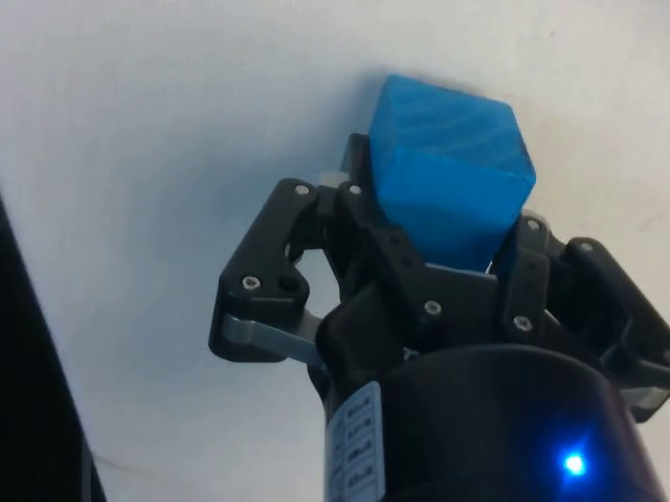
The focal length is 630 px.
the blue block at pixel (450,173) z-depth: 19.3 cm
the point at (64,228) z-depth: 31.6 cm
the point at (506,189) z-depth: 19.4 cm
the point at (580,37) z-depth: 24.0 cm
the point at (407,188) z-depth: 19.7 cm
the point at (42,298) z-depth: 35.1 cm
